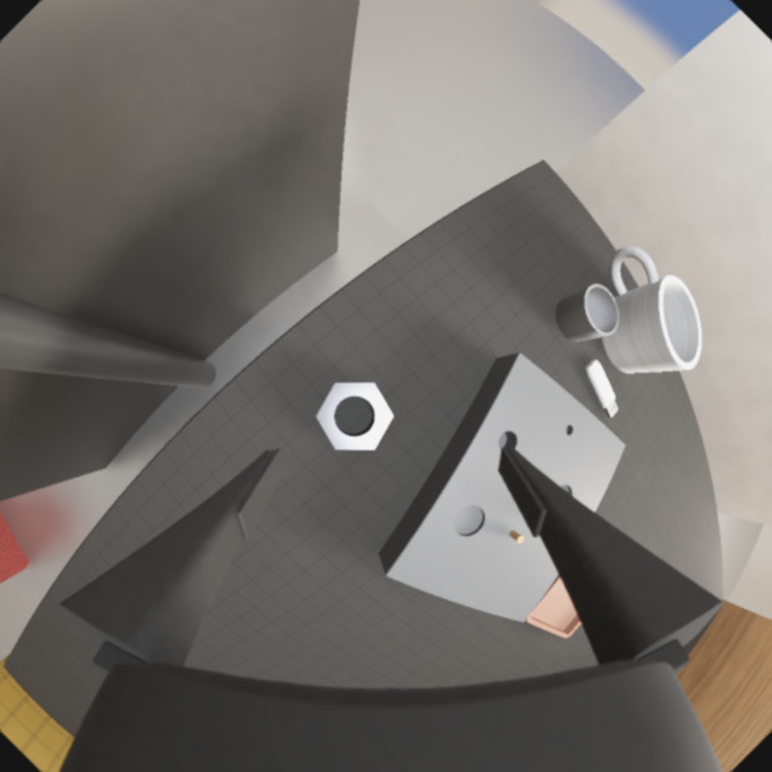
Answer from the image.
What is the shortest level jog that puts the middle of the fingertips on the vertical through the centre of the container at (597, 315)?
0.192 m.
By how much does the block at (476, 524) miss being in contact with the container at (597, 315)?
0.052 m.
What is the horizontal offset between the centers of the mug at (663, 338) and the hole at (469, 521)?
0.228 m.
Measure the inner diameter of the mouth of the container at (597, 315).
0.036 m.
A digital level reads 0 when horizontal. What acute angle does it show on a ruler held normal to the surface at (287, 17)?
0°.
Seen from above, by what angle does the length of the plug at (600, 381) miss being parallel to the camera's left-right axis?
55°.
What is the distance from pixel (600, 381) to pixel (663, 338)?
0.068 m.
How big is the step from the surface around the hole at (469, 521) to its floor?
0.004 m.
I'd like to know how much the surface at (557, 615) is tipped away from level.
0°.
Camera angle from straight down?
9°.
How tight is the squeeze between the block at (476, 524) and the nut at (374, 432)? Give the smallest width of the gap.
0.046 m.
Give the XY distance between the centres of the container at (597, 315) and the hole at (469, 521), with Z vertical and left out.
0.179 m.
